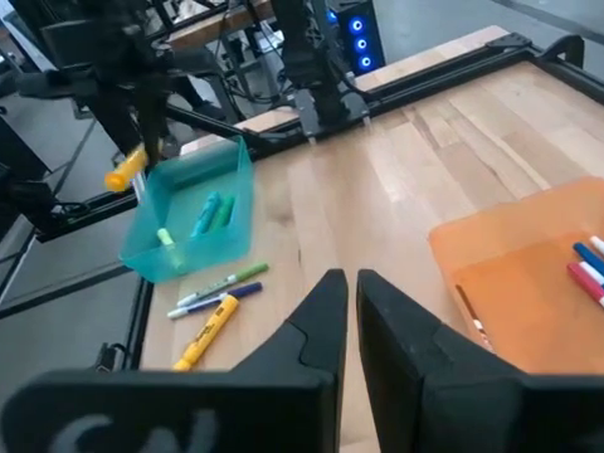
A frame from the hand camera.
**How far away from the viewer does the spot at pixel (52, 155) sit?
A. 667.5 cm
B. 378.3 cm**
B.

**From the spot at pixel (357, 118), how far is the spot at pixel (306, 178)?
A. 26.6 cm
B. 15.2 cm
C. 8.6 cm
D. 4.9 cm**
B.

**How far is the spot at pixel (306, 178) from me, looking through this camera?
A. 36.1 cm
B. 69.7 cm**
B.

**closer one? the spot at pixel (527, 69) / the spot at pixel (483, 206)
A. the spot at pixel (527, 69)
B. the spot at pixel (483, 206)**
B.

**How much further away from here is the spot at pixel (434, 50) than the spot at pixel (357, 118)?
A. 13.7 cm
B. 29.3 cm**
A.

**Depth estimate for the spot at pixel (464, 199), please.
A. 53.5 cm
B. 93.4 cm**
A.

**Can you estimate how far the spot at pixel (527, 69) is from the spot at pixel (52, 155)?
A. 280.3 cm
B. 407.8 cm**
B.

